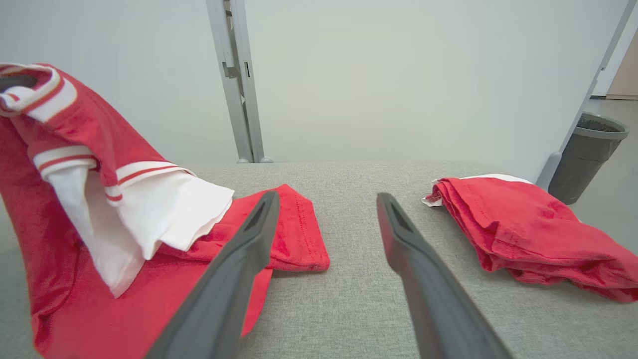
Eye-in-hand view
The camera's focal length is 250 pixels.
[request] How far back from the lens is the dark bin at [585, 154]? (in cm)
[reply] Along the camera's viewing axis, the dark bin at [585, 154] is 80.5 centimetres out.
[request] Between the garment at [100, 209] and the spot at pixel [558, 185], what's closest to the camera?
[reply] From the camera's viewpoint, the closer of the garment at [100, 209] and the spot at pixel [558, 185] is the garment at [100, 209].
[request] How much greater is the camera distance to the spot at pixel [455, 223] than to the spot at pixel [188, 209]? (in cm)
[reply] The distance from the camera to the spot at pixel [455, 223] exceeds that to the spot at pixel [188, 209] by 4.4 centimetres.
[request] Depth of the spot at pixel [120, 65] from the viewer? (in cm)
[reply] The spot at pixel [120, 65] appears at a camera distance of 59.6 centimetres.
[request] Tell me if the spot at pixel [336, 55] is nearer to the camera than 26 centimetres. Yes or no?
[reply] no
